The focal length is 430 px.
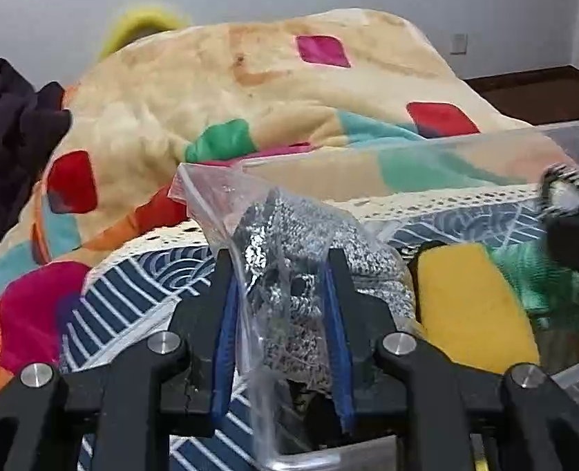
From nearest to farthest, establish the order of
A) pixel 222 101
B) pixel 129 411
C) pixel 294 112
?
pixel 129 411 → pixel 294 112 → pixel 222 101

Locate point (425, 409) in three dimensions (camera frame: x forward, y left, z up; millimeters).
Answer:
(66, -23, -30)

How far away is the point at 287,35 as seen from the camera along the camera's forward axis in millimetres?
680

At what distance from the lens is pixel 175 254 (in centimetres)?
27.6

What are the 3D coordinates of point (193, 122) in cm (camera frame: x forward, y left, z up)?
(56.3, 13.3, 15.4)

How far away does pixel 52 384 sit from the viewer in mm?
67

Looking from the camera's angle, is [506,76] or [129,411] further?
[506,76]

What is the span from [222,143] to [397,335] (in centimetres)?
47.0

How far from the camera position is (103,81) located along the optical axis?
25.08 inches

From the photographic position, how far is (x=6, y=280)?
0.438m

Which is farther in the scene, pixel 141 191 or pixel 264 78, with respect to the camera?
pixel 264 78

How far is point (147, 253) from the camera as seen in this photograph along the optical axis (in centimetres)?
27.6

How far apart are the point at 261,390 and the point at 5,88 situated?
2.334 feet

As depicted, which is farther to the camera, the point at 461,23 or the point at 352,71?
the point at 461,23

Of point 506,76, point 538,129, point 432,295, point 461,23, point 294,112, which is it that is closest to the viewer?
point 432,295

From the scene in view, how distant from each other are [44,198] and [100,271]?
32.6cm

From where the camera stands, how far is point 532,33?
166.2 cm

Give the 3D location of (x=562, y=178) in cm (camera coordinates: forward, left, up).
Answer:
(15.0, -11.4, 1.9)

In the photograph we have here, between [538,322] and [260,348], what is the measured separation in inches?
4.58

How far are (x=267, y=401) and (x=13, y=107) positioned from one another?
2.045ft

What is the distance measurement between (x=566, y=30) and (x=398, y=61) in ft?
5.897

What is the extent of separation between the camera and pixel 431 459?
0.056 metres

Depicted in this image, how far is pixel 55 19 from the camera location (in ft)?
3.735
